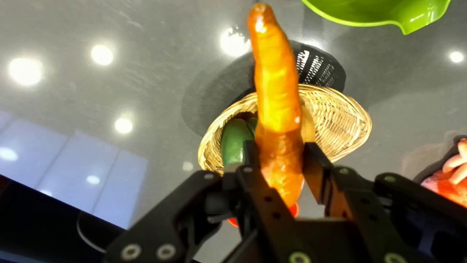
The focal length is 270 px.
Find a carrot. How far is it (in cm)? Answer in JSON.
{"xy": [277, 98], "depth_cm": 15.0}
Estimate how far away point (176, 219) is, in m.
0.091
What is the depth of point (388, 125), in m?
0.442
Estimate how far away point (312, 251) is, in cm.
7.2
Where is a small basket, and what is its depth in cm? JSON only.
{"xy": [341, 121], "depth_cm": 38.5}
